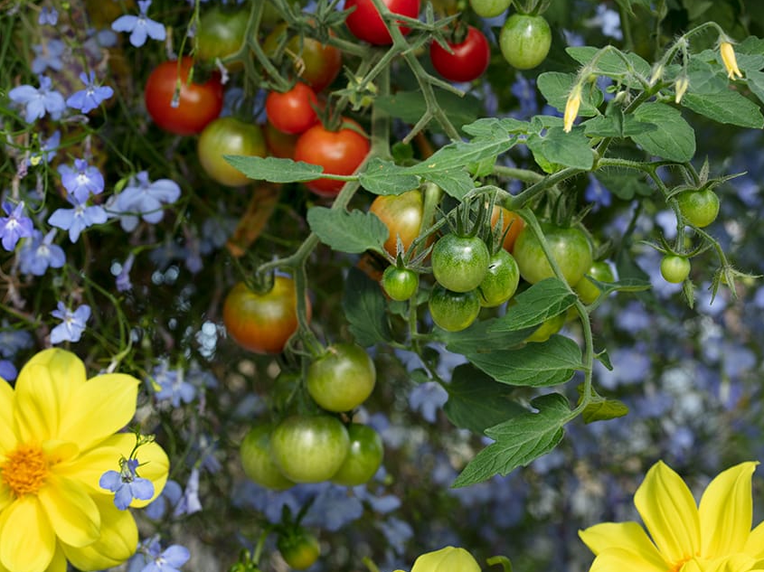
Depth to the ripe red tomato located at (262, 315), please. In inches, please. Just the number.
23.5
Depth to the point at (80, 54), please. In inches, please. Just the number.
25.1
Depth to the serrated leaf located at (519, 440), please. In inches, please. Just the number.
20.0
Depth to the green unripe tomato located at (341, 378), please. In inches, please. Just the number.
22.6
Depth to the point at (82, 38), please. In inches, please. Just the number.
25.6
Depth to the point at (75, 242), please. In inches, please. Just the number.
25.5
